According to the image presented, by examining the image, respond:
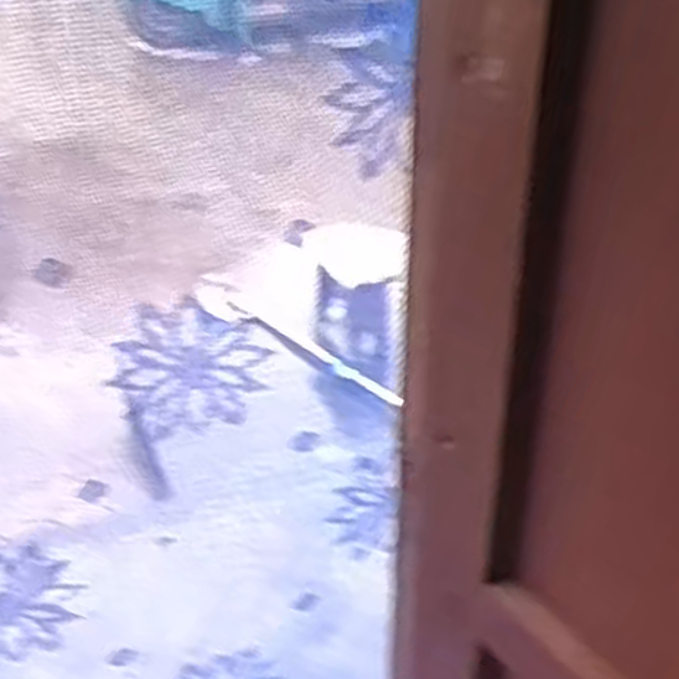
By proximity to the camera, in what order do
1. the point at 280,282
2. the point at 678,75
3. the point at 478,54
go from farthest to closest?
1. the point at 280,282
2. the point at 478,54
3. the point at 678,75

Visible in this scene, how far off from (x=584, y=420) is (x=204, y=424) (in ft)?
0.721

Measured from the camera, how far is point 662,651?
445 mm

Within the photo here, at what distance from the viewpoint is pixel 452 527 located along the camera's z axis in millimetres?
561

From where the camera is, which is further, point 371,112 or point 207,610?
point 207,610

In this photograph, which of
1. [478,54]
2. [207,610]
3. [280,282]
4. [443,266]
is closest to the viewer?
[478,54]

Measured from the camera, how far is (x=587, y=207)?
430 mm

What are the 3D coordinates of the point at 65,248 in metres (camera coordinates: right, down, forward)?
(-0.126, -0.040, 0.510)

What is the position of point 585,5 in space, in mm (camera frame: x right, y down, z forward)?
(88, -117, 403)

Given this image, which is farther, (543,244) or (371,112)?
(371,112)

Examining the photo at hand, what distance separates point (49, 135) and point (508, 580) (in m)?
0.298

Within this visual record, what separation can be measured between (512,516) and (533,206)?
0.155 m

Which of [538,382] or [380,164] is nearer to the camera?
[538,382]

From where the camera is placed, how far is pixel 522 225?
456 mm

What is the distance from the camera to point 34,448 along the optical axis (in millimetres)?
532

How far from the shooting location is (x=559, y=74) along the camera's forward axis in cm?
41.9

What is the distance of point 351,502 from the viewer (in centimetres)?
66.3

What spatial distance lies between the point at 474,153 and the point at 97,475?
0.256 m

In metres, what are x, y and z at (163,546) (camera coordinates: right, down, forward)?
(-0.101, 0.119, 0.613)

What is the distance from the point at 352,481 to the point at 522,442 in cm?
18.3

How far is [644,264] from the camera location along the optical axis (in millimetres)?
414

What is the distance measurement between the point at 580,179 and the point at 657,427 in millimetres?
101

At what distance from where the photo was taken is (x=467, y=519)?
0.539 m
